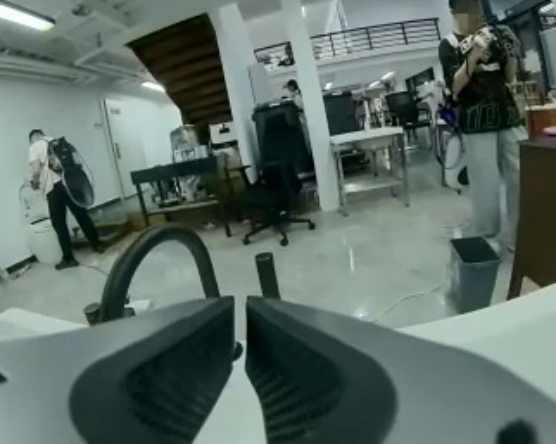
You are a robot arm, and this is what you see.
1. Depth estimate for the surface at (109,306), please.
Maybe 9.0 inches.
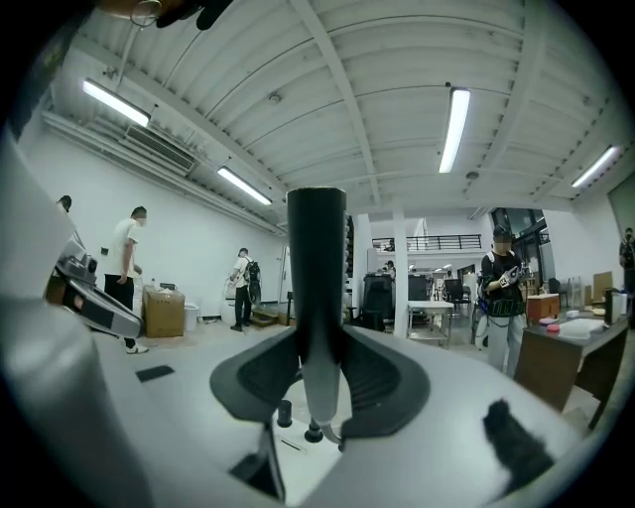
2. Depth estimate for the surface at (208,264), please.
Maybe 118.4 inches.
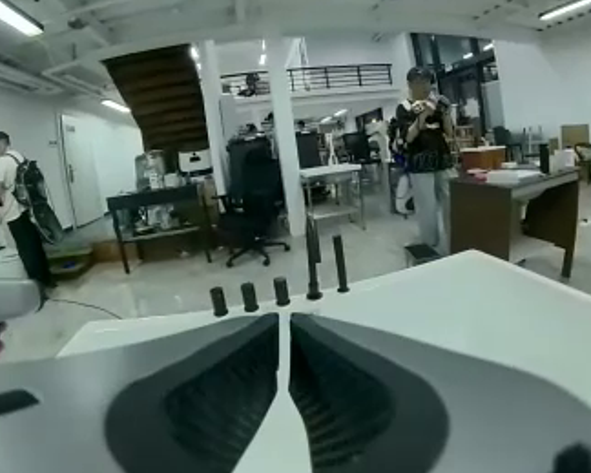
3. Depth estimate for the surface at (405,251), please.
Maybe 75.6 inches.
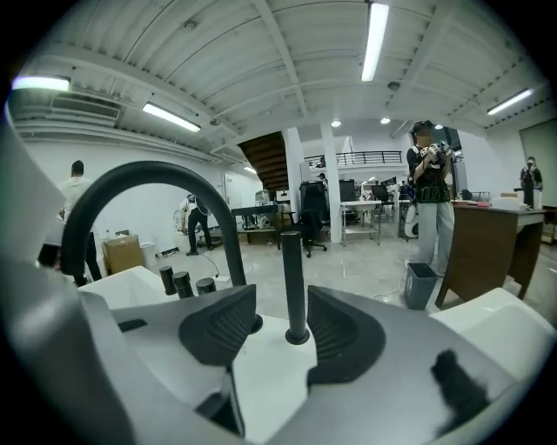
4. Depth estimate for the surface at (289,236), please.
Maybe 7.0 inches.
